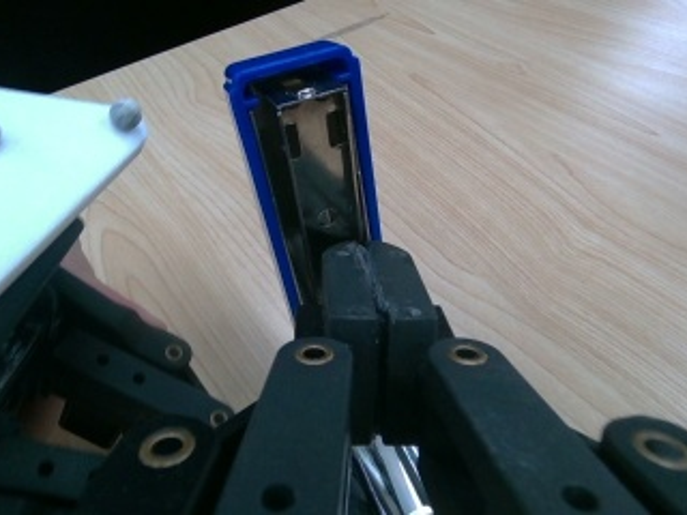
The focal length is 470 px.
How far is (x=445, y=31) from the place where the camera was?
36.5 cm

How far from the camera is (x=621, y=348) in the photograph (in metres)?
0.19

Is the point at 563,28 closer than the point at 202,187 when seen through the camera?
No

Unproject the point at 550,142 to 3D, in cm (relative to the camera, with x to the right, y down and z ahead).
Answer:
(11.8, -6.6, 27.1)

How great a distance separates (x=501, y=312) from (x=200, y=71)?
28.0 cm

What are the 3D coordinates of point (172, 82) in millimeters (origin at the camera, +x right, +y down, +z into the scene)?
(-127, -130, 340)

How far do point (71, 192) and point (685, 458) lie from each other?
89mm

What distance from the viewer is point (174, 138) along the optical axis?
294 millimetres

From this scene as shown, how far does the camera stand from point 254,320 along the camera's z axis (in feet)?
0.67

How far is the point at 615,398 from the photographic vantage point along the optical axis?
175 millimetres

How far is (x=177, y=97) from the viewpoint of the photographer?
1.067ft

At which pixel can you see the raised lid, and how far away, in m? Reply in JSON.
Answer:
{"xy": [314, 151], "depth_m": 0.093}

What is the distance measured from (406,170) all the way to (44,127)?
0.21m

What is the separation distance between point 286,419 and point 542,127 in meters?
0.27

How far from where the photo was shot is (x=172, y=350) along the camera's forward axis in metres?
0.13

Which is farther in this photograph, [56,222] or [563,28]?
[563,28]

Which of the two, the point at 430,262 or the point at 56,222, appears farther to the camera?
the point at 430,262

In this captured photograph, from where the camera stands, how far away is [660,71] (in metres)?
0.31
